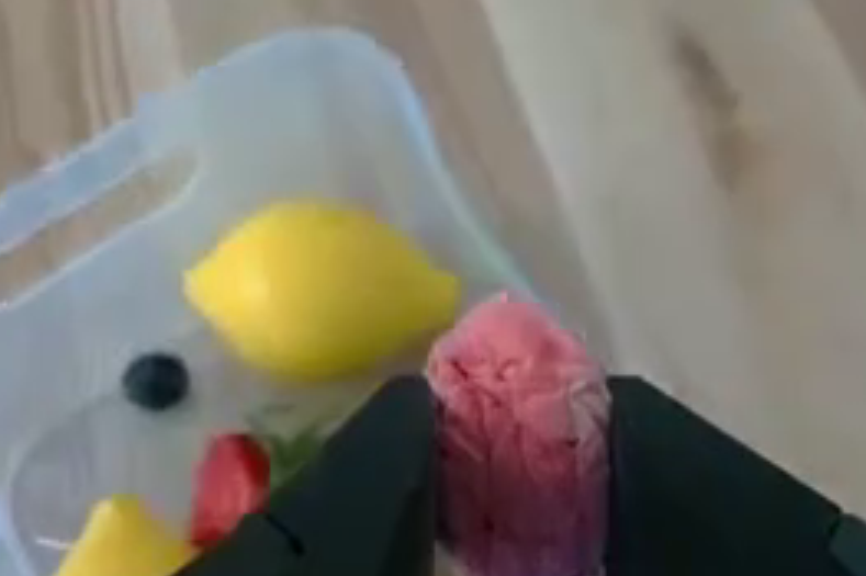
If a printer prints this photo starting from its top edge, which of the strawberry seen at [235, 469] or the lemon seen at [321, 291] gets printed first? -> The lemon
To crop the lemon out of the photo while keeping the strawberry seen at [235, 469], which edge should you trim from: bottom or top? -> Top
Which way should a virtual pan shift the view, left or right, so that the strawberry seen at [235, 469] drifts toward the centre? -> Left
